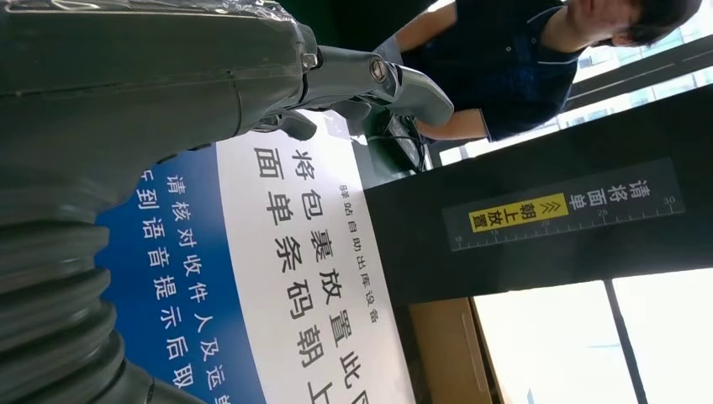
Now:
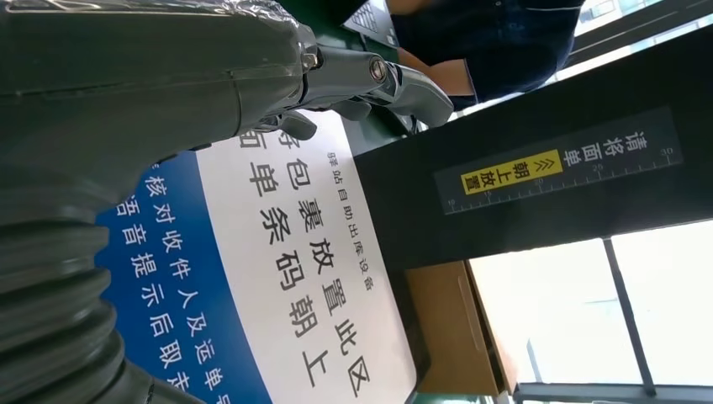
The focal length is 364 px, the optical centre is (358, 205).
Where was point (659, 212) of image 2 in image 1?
[663, 259]
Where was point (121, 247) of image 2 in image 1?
[146, 268]
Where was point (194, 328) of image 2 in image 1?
[207, 353]
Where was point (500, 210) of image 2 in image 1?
[507, 249]
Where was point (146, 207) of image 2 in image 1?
[171, 231]
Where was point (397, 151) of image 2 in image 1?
[406, 186]
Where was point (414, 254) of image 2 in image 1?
[420, 289]
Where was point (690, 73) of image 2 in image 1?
[689, 128]
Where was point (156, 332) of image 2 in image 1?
[171, 355]
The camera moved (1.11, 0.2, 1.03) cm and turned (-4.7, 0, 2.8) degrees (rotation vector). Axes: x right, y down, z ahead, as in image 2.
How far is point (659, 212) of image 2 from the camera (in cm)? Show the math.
In image 1: (663, 259)
Lens distortion: small
Corrected for the turn = (663, 259) rotated by (4.7, 0, -2.8) degrees = (662, 214)
Disparity in x = 662 - 659 = 3 px, too small to triangulate
Estimated depth ≈ 31.1 cm
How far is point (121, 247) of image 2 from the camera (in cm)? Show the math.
In image 1: (146, 268)
Lens distortion: small
Corrected for the turn = (146, 268) rotated by (4.7, 0, -2.8) degrees = (151, 248)
Disparity in x = 151 - 121 = 30 px
Pixels from centre = 151 - 358 = -207 px
Depth = (focal length · move right - pixels from centre · move ahead) / disparity = (364 · 1.11 - (-207) · 1.03) / 30 = (404.04 - (-213.21)) / 30 = 617.25 / 30 = 20.6 cm
